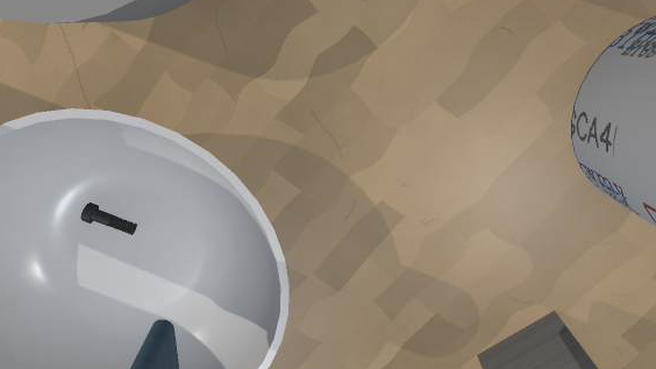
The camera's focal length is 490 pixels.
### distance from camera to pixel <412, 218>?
8.0 inches

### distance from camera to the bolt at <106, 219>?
7.6 inches

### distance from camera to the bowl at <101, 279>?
8.2 inches

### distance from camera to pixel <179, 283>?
8.2 inches

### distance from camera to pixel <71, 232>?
8.0 inches

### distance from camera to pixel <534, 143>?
7.6 inches

